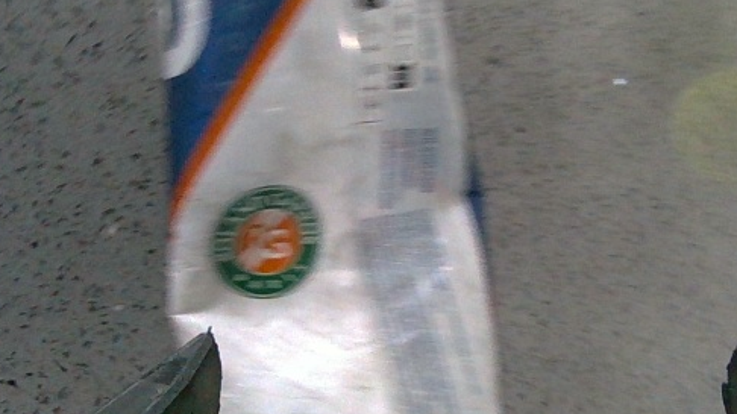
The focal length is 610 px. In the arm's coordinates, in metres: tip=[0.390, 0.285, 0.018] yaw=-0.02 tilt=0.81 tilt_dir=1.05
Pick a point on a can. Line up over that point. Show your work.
Can: at (325, 229)
Where the gripper would land: (340, 340)
Offset right in the image ≈ -0.007 m
Offset up in the image ≈ 0.028 m
Image right, in the arm's axes = (cos(yaw), sin(yaw)) = (cos(-0.02), sin(-0.02)) = (1.000, -0.020)
Image up, in the arm's axes = (-sin(yaw), cos(yaw)) = (0.020, 1.000)
Move = offset right · image right + offset up · image up = -0.007 · (1.000, -0.020) + 0.028 · (0.020, 1.000) = (-0.006, 0.028) m
Target = tip + move = (0.390, 0.285) + (-0.006, 0.028) = (0.384, 0.313) m
Distance to move = √((-0.006)² + 0.028²) = 0.029 m
Lined up already (within 0.02 m)? 0.029 ≥ 0.02, so no
